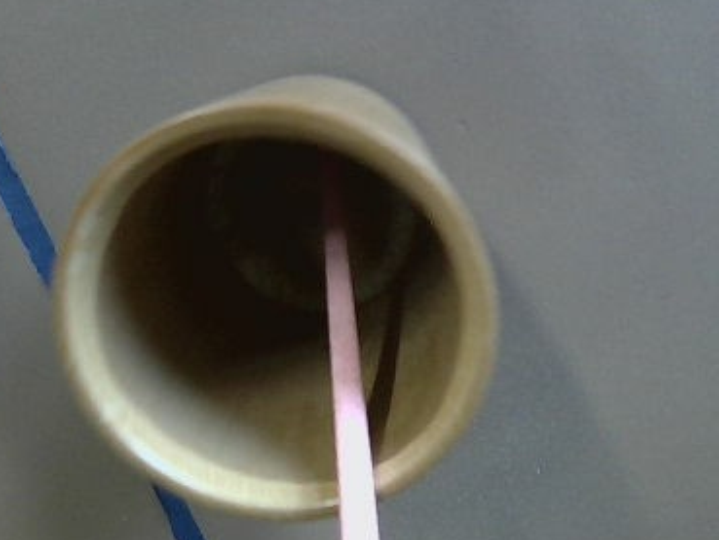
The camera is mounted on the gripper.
What's the 3D distance the surface at <682, 151> to the surface at <123, 373>, in centimeters? Answer: 18.7
The surface at <501, 119> from the surface at <131, 180>, distance, in centimeters? Answer: 14.7
Which sits in front relative to the camera, the surface at <123, 373> or the surface at <501, 119>? Answer: surface at <123, 373>
From where the camera stands, is the surface at <267, 291> or the surface at <283, 418> closer? Answer: surface at <283, 418>
Judging by depth only, is the surface at <256, 121> nearer to the viewer than the surface at <682, 151>? Answer: Yes.
